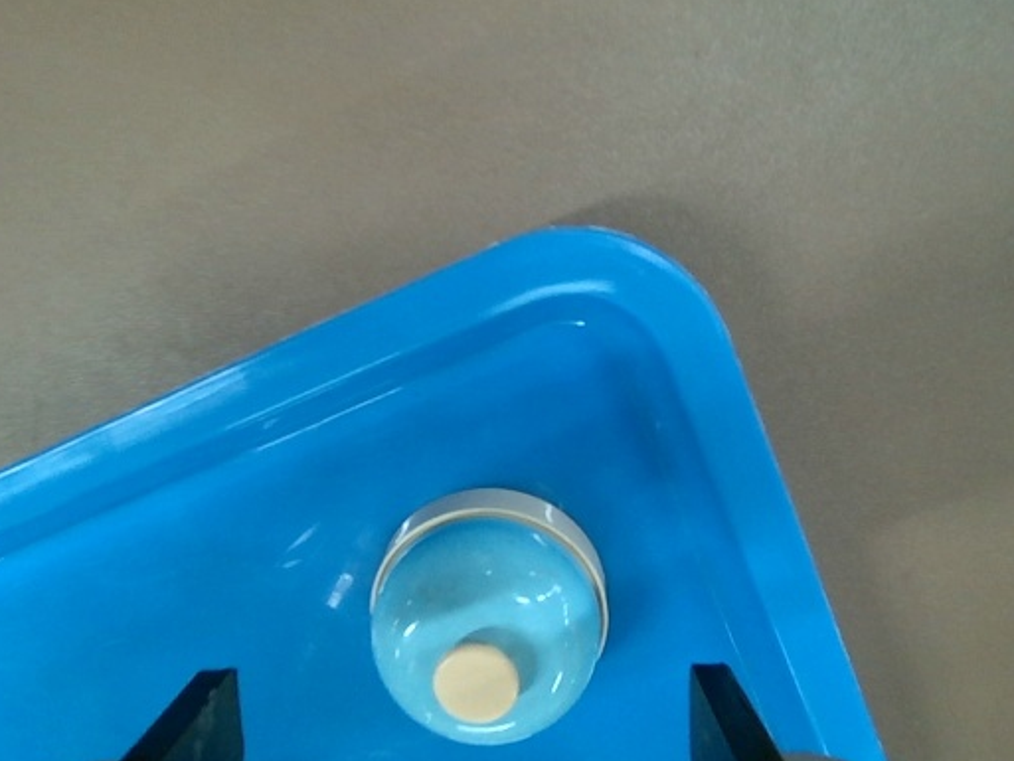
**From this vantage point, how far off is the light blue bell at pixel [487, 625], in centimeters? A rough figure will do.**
18

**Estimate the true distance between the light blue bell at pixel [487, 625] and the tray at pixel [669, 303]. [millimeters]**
84

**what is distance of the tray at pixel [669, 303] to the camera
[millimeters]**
165

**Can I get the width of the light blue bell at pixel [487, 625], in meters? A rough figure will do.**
0.06

